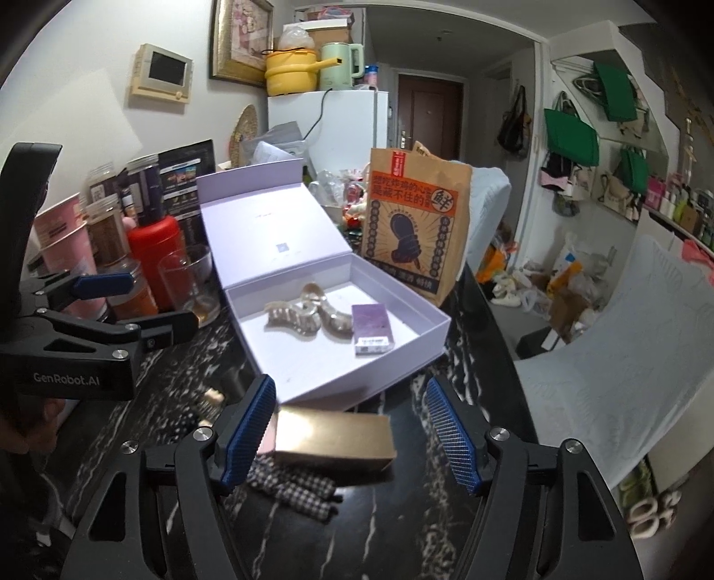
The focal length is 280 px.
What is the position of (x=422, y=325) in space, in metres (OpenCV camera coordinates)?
(0.097, 0.029, 0.366)

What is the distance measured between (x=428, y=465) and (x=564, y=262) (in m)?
2.056

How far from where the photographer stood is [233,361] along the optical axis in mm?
336

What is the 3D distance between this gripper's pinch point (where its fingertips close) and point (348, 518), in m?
0.158

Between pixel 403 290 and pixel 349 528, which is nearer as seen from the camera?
pixel 349 528

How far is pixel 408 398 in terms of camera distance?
0.296 meters

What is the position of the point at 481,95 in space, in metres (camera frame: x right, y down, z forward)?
(1.560, -2.520, 2.312)

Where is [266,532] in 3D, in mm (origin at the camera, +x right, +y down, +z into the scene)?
(-73, 196, 167)

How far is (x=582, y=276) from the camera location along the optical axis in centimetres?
137.4

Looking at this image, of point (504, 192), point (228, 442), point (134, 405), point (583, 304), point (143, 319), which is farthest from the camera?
point (583, 304)

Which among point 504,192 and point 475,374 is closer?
point 475,374

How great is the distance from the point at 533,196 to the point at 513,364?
1842 millimetres

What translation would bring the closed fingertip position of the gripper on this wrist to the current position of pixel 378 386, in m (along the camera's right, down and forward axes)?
(0.029, 0.054, 0.166)

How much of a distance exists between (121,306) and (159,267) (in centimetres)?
9.3

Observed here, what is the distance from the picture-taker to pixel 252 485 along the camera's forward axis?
18.9 cm

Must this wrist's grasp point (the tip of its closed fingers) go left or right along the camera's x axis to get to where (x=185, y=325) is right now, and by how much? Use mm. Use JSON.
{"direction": "left", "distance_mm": 94}

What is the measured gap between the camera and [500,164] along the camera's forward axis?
6.995 ft

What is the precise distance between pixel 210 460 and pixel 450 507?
225mm

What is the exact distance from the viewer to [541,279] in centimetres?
178.6

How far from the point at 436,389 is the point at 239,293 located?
34.5cm

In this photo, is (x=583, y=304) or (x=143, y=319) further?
(x=583, y=304)

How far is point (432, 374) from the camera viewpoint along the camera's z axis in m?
0.325

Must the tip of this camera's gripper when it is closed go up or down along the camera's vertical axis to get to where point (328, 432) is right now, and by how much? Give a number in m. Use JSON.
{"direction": "down", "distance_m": 0.072}

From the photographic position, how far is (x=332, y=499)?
20.0cm

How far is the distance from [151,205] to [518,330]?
1.824m

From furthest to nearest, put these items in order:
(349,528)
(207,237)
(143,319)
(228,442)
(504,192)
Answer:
(504,192)
(207,237)
(349,528)
(143,319)
(228,442)

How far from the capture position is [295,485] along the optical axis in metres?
0.193
